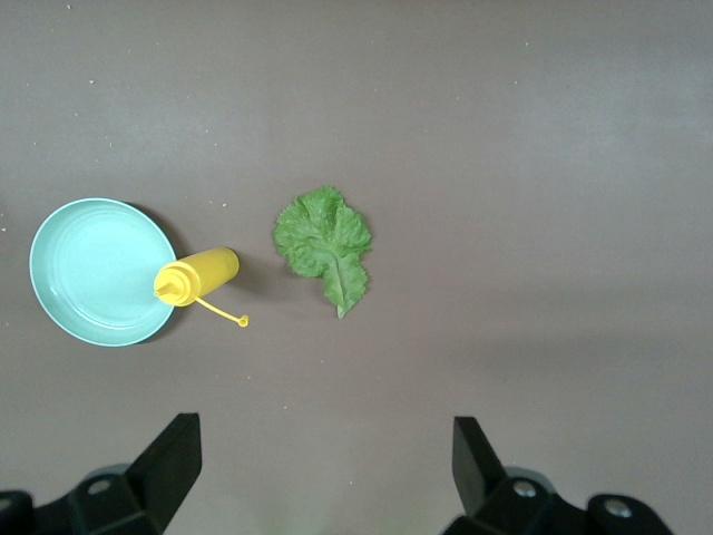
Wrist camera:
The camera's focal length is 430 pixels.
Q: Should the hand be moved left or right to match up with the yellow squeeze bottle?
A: left
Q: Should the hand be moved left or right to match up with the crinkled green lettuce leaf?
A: left
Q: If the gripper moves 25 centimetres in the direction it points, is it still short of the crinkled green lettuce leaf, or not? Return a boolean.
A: True
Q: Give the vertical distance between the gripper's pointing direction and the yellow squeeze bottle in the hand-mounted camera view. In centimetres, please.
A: up: 2.0
